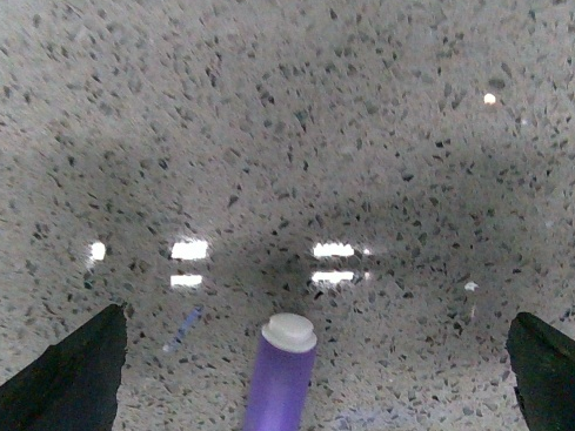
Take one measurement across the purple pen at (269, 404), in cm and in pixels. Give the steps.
Physical size ≈ 1.4 cm
Edges: (248, 400), (301, 412)
Size in the image = sqrt((301 - 248)^2 + (412 - 400)^2) = 54 px
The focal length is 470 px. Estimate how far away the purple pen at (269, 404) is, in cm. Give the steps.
Depth = focal length * physical size / size in the image = 470 * 1.4 / 54 = 12.2 cm
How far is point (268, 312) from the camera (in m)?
0.126
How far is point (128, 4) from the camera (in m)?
0.114
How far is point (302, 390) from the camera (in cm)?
12.1
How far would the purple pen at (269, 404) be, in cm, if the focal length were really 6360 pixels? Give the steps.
Depth = focal length * physical size / size in the image = 6360 * 1.4 / 54 = 164.9 cm
